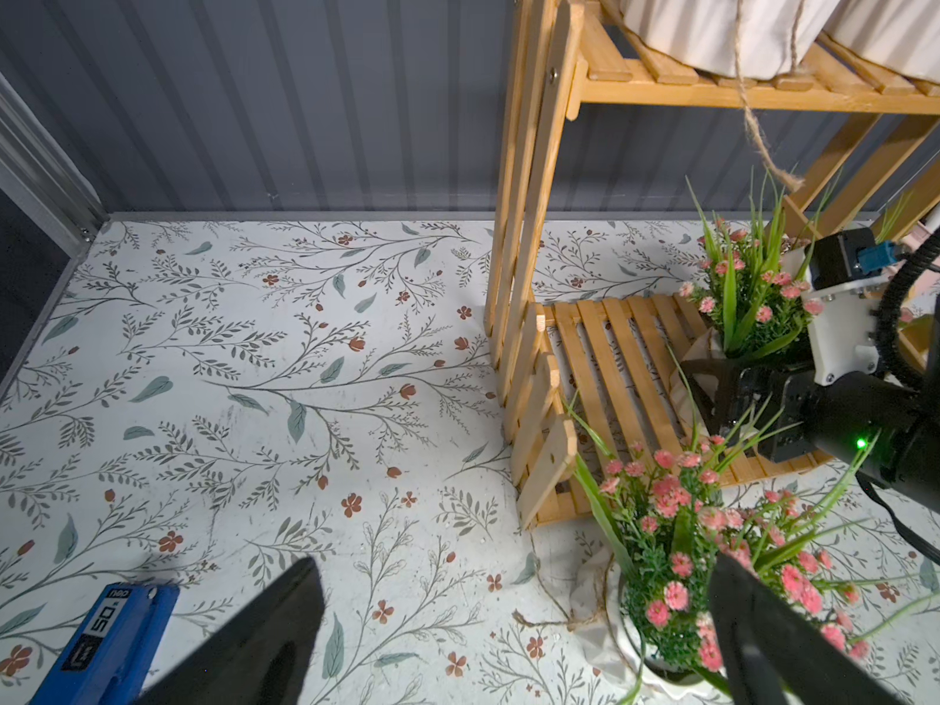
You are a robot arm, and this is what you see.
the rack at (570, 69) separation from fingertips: 17.1 centimetres
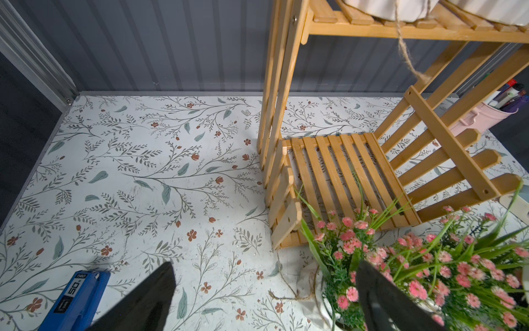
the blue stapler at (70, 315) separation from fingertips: 29.0 centimetres
